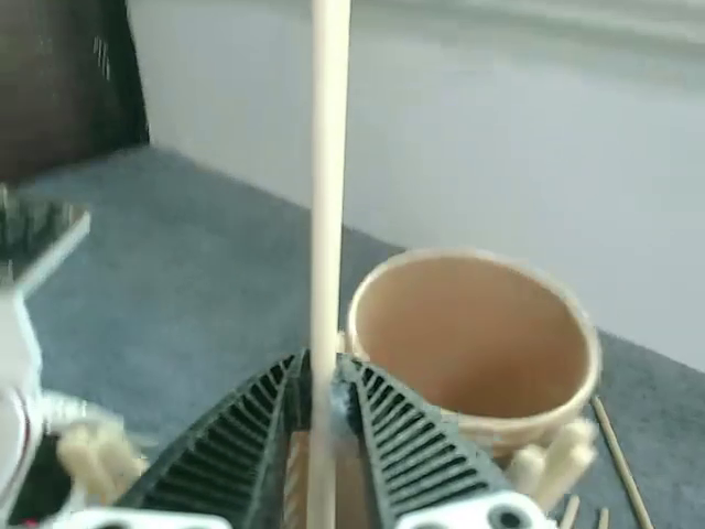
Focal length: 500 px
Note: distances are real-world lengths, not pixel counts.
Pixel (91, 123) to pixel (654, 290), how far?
655 millimeters
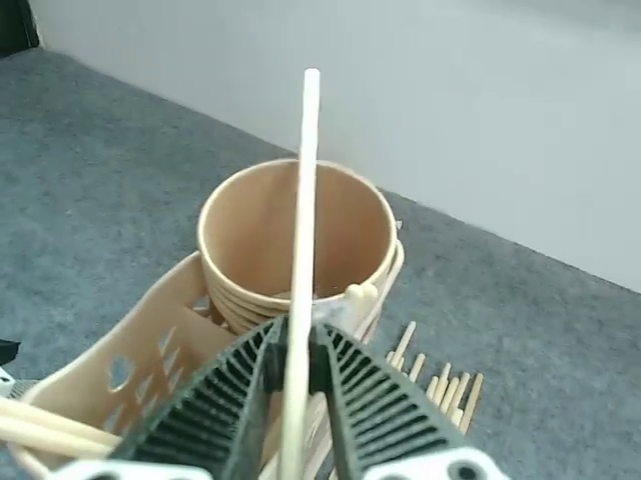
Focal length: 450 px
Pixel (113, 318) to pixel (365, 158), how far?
296 millimeters
